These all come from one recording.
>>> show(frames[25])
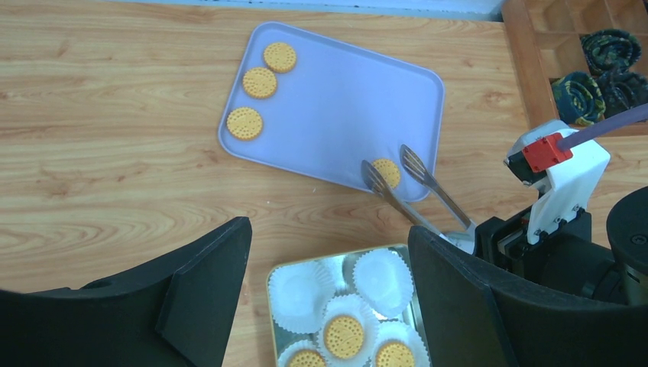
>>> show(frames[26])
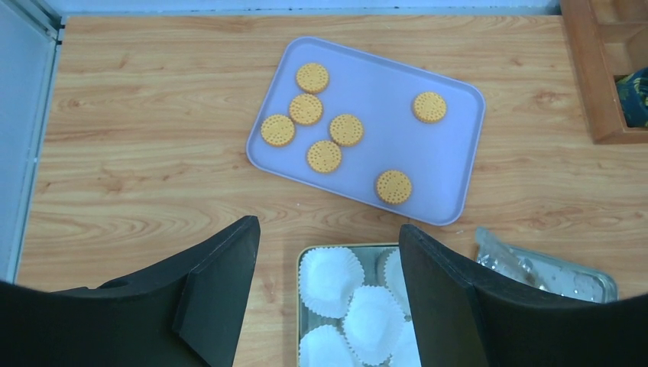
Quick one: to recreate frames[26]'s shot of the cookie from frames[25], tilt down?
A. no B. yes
A
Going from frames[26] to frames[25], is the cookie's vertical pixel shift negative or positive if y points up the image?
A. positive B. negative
A
